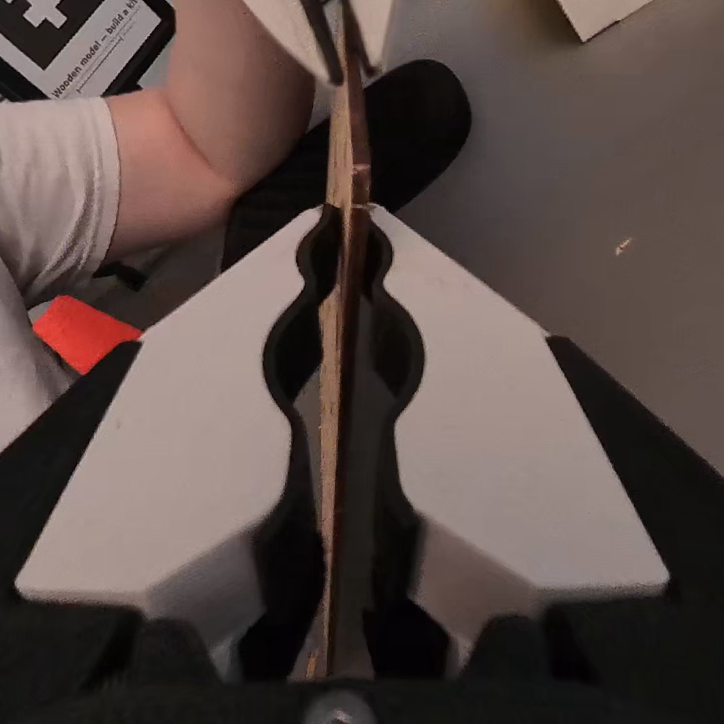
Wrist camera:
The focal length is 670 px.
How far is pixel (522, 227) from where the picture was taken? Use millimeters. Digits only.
287
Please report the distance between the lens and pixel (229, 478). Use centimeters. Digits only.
7.8
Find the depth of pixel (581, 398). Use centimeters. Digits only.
8.8
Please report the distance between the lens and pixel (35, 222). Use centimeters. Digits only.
39.1
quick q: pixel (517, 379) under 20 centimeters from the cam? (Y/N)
Y.
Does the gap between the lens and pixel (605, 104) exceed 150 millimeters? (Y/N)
Y.
